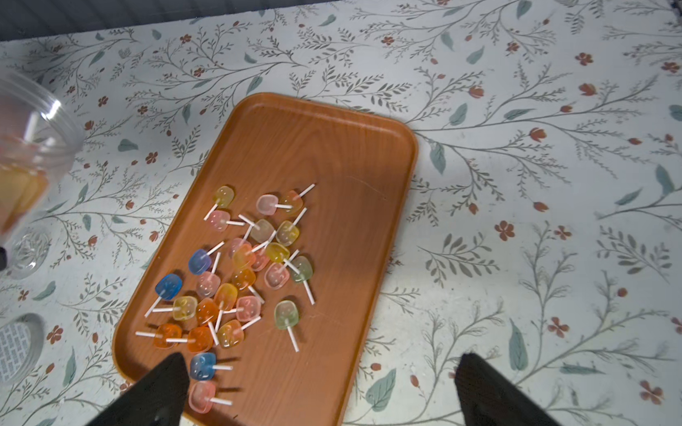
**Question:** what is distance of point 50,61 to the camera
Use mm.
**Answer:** About 420 millimeters

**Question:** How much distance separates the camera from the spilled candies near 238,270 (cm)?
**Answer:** About 25.6 centimeters

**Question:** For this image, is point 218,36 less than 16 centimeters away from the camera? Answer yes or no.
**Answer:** No

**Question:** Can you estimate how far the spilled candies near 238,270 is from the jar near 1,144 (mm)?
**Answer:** About 170 millimeters

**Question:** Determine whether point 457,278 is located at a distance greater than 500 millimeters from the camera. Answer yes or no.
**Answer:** No

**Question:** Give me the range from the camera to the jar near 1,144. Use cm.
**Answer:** About 11.9 centimeters

